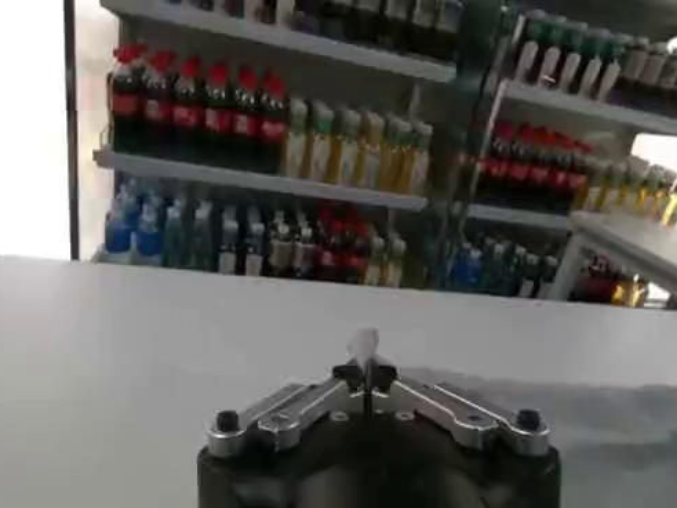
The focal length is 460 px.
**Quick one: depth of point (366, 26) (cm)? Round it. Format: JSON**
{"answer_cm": 118}

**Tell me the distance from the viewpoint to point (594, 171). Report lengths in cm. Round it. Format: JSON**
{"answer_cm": 145}

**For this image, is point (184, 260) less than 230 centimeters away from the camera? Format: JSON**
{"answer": true}

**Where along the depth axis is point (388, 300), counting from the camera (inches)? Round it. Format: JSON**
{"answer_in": 21}

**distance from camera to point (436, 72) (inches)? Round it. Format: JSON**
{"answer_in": 48}

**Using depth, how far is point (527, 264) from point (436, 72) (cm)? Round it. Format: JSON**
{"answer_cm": 69}

